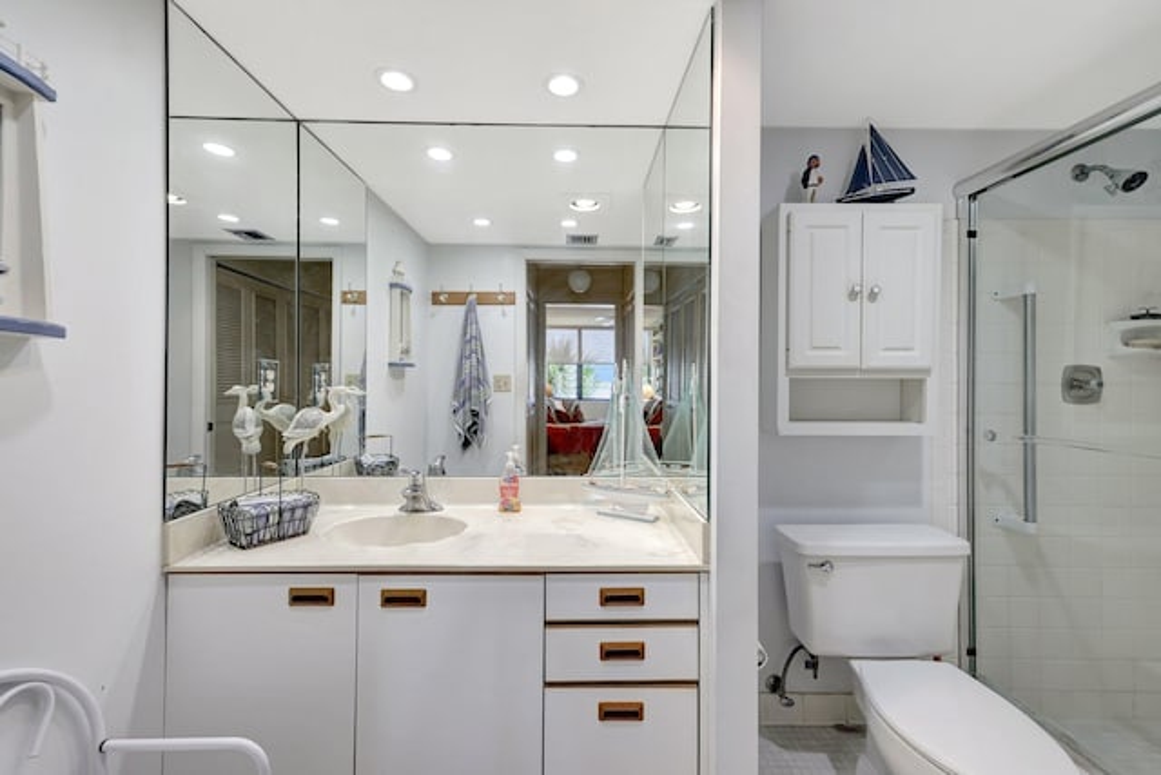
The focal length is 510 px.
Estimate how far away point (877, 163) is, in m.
1.867
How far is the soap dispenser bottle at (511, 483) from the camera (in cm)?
187.5
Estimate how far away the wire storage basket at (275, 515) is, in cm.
149.3
